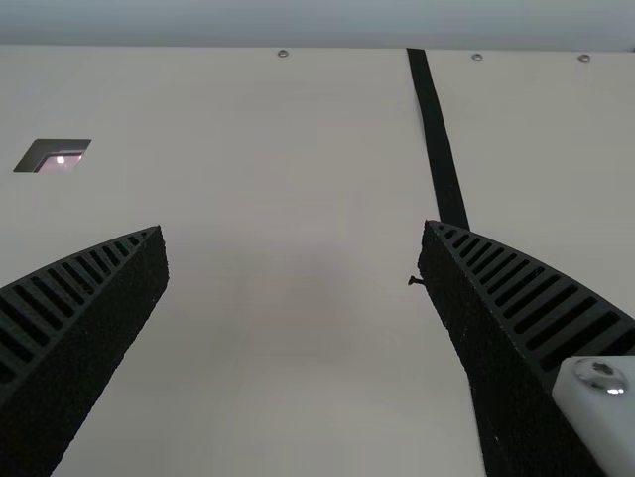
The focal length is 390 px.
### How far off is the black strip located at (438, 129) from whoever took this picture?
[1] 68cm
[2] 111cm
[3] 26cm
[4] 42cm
[4] 42cm

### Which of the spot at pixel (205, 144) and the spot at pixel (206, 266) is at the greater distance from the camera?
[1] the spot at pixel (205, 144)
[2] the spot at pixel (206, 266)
[1] the spot at pixel (205, 144)

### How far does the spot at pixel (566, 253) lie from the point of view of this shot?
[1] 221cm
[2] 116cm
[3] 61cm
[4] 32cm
[4] 32cm

